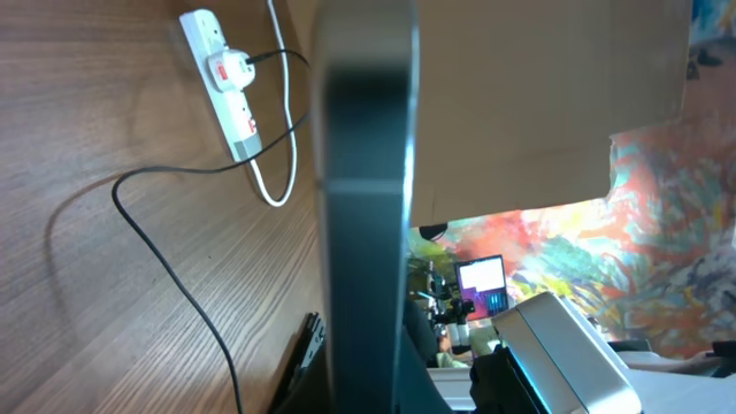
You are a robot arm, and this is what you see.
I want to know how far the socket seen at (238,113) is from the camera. I'd say 0.529m.
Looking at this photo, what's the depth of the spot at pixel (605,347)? Its depth is about 0.112m.
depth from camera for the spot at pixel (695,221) 2.402m, roughly.
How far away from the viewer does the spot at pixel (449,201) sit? Estimated at 0.971m.
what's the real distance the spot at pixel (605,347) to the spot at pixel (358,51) Close to 0.118m.
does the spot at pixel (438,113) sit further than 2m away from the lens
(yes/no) No
